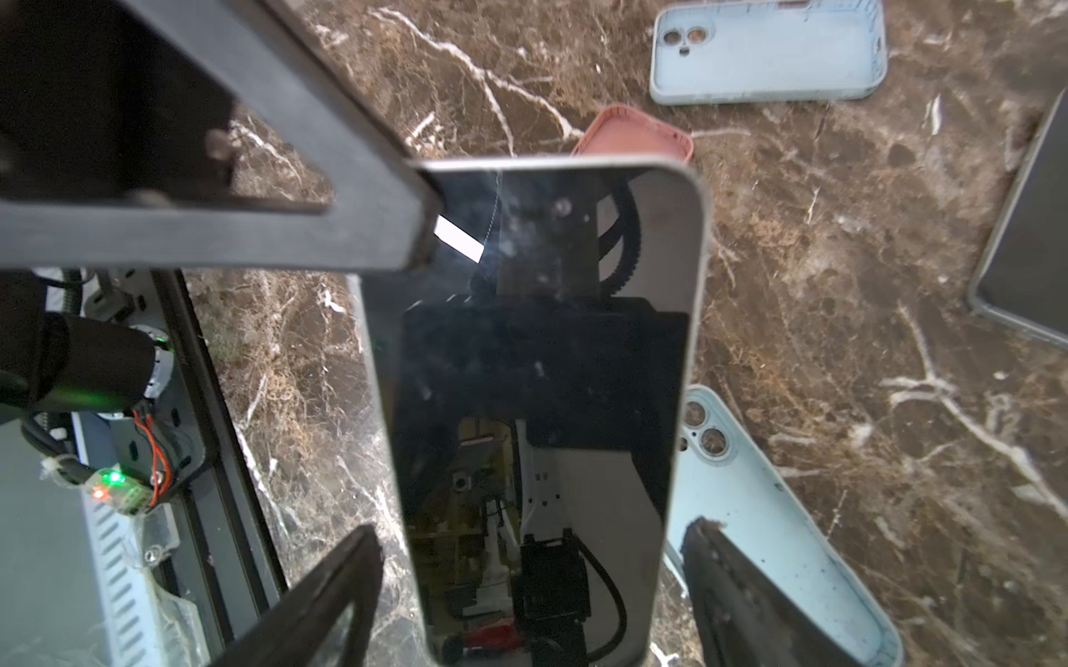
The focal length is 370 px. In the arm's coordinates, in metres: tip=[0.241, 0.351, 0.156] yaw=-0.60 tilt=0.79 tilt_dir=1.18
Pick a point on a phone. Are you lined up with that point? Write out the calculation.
Phone: pixel (532, 339)
Spot straight below the gripper: (532, 541)
Gap right in the picture ≈ 0.006 m
Gap up in the picture ≈ 0.042 m
Picture right, in the arm's axes = (cos(yaw), sin(yaw)) = (cos(-0.60), sin(-0.60)) = (0.825, -0.565)
Picture up, in the arm's axes = (-sin(yaw), cos(yaw)) = (0.565, 0.825)
Move = gap right · picture right + gap up · picture up = 0.006 · (0.825, -0.565) + 0.042 · (0.565, 0.825) = (0.029, 0.031) m
Goal = tip + move = (0.241, 0.351) + (0.029, 0.031) = (0.270, 0.382) m
Distance to move = √(0.029² + 0.031²) = 0.042 m
Lined up (within 0.02 m)? 0.042 ≥ 0.02, so no
